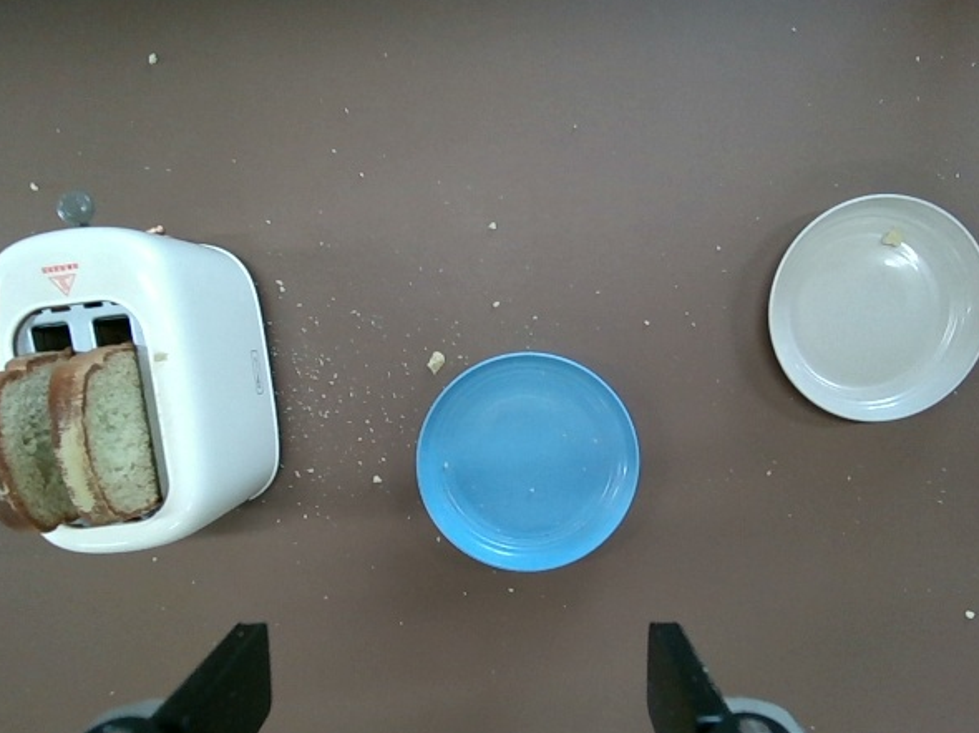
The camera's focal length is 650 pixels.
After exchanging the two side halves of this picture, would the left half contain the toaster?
no

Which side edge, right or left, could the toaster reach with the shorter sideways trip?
left

